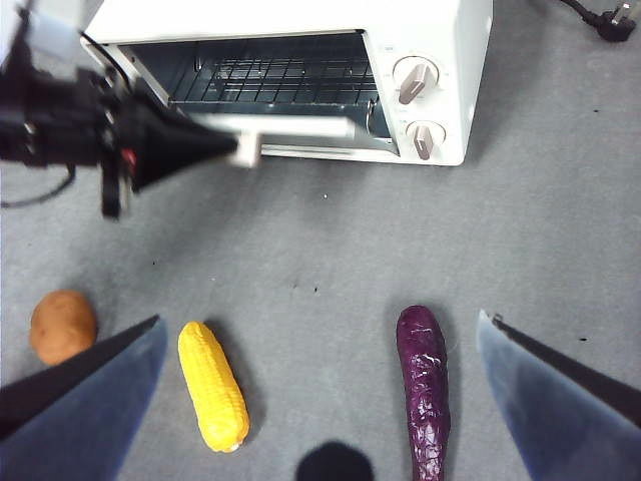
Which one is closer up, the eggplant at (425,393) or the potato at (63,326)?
the eggplant
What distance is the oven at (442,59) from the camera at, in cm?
34.0 cm
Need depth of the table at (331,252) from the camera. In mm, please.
487 mm
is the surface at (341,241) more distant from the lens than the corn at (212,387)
yes
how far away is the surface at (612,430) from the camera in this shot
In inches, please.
3.1 in
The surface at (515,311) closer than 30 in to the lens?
yes
